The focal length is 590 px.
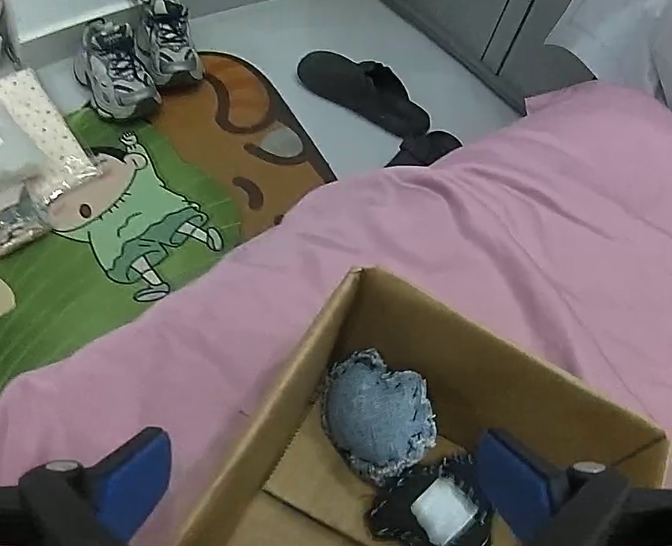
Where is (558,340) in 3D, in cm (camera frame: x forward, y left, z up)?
(34.3, -13.7, -4.1)

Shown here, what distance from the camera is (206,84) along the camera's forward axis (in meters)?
1.129

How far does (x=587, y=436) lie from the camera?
0.782 feet

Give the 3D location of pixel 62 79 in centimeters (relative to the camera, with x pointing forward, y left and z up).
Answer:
(107.2, 55.9, 40.2)

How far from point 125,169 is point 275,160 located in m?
0.268

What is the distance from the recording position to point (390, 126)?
45.15 inches

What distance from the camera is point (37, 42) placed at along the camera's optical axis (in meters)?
1.036

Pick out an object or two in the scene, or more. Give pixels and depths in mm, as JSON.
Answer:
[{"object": "black slipper", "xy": [365, 85], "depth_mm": 1131}, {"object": "blue denim heart-shaped cushion", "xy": [380, 410], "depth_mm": 255}, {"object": "open cardboard box", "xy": [247, 456], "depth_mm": 200}, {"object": "cartoon mat", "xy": [113, 243], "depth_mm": 877}, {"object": "pink bed cover", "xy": [569, 243], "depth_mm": 404}]

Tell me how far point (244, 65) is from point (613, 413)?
113.2 cm

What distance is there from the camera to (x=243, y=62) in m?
1.197

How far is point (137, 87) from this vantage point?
98.5 cm

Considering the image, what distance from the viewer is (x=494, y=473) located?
0.434 ft

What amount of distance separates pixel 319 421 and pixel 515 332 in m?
0.136

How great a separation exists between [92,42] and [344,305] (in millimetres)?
991

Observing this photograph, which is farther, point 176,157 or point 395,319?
point 176,157

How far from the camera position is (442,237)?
38.0 cm

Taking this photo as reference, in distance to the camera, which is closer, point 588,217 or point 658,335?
point 658,335
